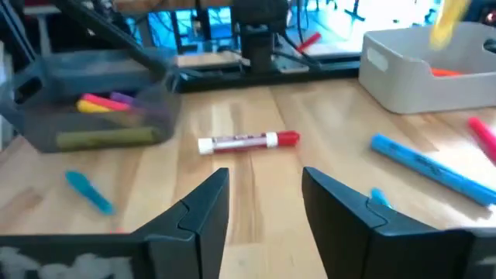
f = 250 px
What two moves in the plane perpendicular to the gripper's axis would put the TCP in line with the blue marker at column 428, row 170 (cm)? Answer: Right: 17.5 centimeters and down: 6.5 centimeters.
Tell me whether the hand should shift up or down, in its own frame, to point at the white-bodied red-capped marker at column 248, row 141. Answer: Down.
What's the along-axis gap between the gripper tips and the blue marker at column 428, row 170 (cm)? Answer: Around 13.2 centimeters.
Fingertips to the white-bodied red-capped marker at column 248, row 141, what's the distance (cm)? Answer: Around 18.9 centimeters.
